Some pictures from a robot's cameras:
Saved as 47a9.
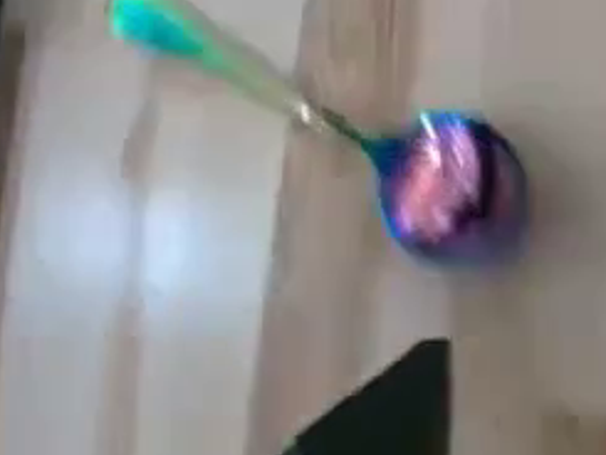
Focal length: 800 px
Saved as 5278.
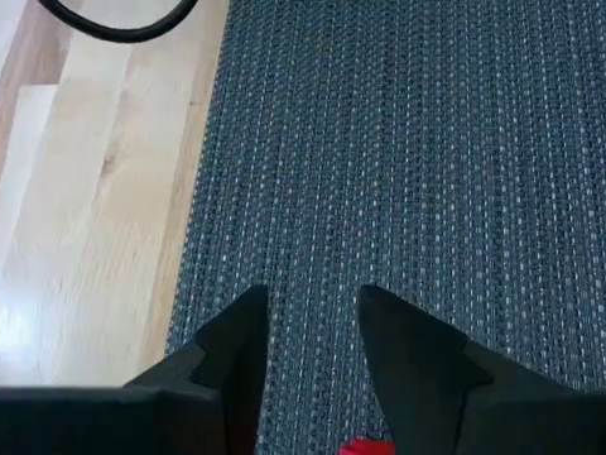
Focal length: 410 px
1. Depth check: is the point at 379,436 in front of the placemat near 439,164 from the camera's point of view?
yep
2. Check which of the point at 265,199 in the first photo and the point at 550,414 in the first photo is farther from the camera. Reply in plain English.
I think the point at 265,199 in the first photo.
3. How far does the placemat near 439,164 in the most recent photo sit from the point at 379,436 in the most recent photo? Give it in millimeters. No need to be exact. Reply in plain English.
Close to 130 mm.
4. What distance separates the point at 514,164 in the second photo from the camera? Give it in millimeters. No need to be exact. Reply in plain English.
Estimated at 204 mm.
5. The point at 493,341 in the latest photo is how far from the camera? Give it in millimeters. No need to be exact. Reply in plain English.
About 182 mm from the camera.
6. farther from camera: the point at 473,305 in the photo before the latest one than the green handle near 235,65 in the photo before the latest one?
nope
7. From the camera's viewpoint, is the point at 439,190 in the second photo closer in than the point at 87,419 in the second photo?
nope
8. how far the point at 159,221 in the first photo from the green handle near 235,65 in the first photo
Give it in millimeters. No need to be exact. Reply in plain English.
Around 44 mm.
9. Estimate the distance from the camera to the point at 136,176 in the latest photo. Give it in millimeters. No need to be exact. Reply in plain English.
Approximately 226 mm.
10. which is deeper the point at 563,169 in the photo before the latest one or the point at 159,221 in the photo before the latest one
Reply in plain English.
It would be the point at 159,221 in the photo before the latest one.
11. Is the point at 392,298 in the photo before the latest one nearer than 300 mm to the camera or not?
yep
